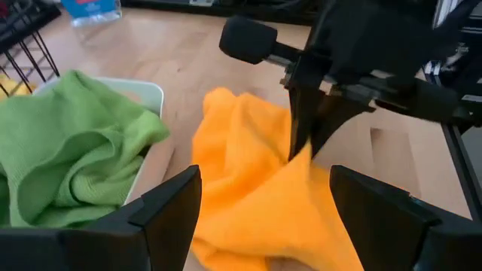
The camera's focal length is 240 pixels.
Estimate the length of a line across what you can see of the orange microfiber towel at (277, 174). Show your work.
Actual size ≈ 16.0 cm
Endpoints: (277, 107), (277, 256)
Size in the image = 256 - 107 = 149 px
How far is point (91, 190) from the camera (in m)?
0.199
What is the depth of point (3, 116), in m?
0.208
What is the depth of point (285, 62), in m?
0.201
